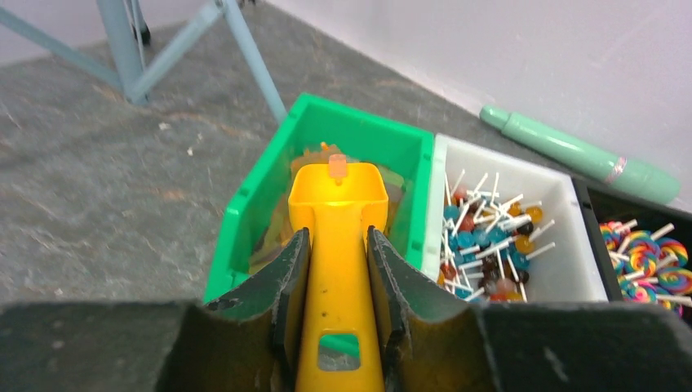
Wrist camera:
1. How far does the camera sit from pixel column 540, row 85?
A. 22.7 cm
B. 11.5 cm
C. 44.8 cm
C
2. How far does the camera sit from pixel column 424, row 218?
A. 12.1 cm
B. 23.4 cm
B
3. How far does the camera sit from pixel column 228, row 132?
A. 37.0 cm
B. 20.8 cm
A
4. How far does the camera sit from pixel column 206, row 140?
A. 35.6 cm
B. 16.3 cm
A
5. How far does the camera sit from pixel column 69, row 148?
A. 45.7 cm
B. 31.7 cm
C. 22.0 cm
B
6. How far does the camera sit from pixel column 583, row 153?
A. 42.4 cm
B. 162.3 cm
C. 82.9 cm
A
